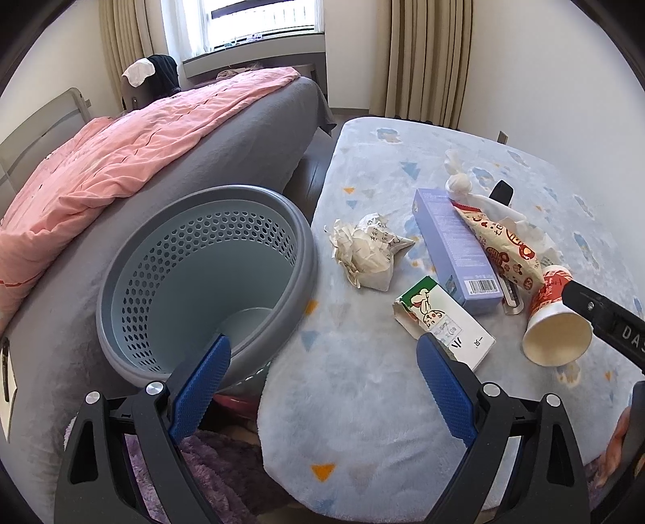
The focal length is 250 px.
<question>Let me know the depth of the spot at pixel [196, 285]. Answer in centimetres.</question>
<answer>Roughly 37.0 cm.</answer>
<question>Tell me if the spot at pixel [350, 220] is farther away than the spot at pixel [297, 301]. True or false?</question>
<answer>True.</answer>
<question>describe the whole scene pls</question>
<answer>The view is of a room with a bed on the left, partly covered by a pink blanket, and a window with curtains at the back. A basket stands between the bed and a table with a patterned cloth, where boxes, wrappers and a cup are grouped together. Black gripper fingers with blue pads reach in from the bottom.</answer>
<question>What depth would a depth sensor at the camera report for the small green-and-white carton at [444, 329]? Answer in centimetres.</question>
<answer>Roughly 16.1 cm.</answer>
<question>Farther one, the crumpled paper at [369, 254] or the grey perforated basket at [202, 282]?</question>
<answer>The grey perforated basket.</answer>
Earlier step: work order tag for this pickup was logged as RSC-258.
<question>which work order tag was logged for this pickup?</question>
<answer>RSC-258</answer>
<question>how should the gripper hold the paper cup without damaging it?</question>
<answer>Light grip, don't crush the sides.</answer>
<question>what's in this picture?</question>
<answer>A bedroom with a bed, an open basket and a cloth-covered table holding small boxes, crumpled paper and a paper cup, with gripper jaws in the foreground.</answer>
